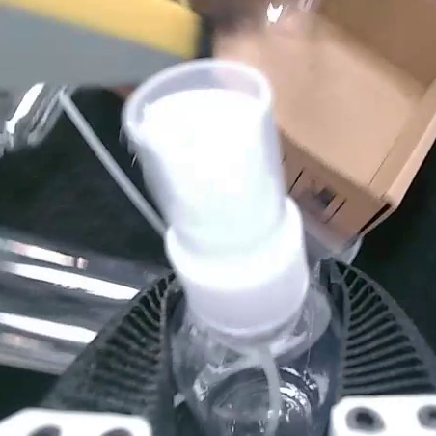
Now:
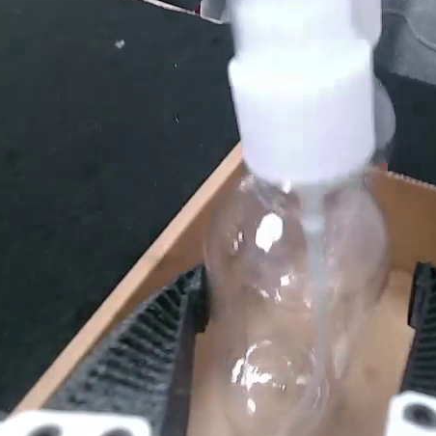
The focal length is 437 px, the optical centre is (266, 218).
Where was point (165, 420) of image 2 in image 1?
on the gripper
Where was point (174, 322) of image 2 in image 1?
on the gripper
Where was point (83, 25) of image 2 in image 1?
out of view
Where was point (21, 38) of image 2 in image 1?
out of view
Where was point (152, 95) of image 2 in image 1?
out of view
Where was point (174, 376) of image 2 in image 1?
on the gripper
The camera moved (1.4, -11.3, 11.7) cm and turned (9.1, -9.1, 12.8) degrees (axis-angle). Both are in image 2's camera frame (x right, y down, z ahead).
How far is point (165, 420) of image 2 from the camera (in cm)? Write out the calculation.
Same point in image 1: it moves with the camera, so can't triangulate
Depth ≈ 7.9 cm
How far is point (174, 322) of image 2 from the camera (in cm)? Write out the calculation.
Same point in image 1: it moves with the camera, so can't triangulate
Depth ≈ 10.5 cm
